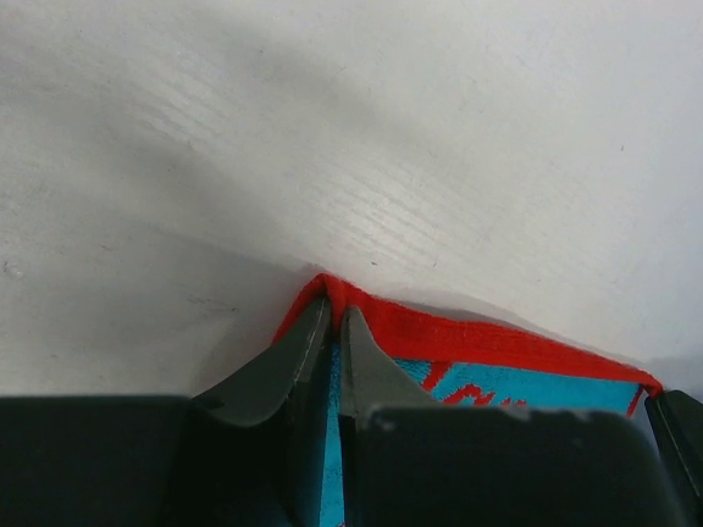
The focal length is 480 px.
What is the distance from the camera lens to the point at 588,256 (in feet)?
0.74

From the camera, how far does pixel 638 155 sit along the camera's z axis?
21.9 cm

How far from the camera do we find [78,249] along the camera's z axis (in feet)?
0.40

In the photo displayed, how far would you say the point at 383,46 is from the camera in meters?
0.14

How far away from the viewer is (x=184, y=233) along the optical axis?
133 mm

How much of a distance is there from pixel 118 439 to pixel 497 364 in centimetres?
19.4

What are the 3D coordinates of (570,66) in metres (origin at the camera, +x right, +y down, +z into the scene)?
(0.084, -0.076, 0.182)

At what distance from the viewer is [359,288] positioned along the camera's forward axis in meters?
0.17

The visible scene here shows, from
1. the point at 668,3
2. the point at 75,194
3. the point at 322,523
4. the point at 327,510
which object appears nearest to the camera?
the point at 327,510

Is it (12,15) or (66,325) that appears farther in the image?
(66,325)

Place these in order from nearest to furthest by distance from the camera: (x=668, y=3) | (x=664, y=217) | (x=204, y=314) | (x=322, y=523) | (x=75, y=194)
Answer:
(x=322, y=523)
(x=75, y=194)
(x=204, y=314)
(x=668, y=3)
(x=664, y=217)

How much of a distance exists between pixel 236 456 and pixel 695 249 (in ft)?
1.00

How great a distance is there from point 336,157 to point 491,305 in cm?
9.8

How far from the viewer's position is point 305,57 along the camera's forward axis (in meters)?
0.13

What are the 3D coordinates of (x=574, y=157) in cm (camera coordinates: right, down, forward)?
(9.3, -4.4, 19.9)

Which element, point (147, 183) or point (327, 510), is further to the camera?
point (147, 183)

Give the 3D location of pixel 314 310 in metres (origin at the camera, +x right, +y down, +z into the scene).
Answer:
(-0.010, 0.013, 0.134)

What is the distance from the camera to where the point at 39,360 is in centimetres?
12.6

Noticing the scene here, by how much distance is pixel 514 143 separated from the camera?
18.1 cm

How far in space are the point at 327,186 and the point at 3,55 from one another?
86 mm

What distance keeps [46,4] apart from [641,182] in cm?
23.9

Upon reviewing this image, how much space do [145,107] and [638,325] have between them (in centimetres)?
26.8

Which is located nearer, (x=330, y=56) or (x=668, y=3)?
(x=330, y=56)
